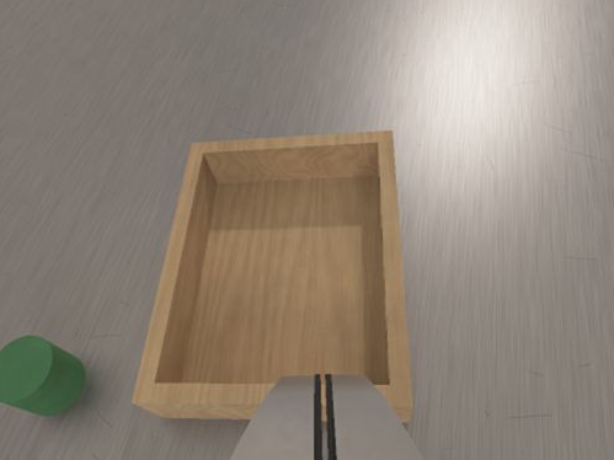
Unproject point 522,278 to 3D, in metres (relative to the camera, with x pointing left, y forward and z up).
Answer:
(-0.100, 0.219, -0.023)

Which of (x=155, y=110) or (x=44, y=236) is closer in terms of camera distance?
(x=44, y=236)

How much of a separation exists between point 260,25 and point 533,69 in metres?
0.192

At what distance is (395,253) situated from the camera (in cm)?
20.1

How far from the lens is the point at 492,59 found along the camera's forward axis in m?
0.299

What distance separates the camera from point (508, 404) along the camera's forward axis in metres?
0.191

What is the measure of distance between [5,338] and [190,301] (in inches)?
3.95

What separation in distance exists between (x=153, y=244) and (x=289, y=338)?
0.318 feet

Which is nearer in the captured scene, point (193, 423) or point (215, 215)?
point (193, 423)

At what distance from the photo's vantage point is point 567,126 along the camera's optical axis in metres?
0.262

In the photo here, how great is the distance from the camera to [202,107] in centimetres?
31.2

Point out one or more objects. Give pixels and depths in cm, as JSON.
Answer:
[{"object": "tray", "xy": [278, 276], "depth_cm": 23.3}, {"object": "cylinder", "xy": [37, 376], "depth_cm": 19.6}]

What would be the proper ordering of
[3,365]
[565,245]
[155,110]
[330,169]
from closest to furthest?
[3,365] → [565,245] → [330,169] → [155,110]

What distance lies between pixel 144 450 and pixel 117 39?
0.996ft

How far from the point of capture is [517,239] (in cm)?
23.0

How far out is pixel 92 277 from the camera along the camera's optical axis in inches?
9.90

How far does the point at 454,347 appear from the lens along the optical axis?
206mm

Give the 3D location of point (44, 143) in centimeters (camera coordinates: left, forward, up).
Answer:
(17.4, 31.4, 5.8)
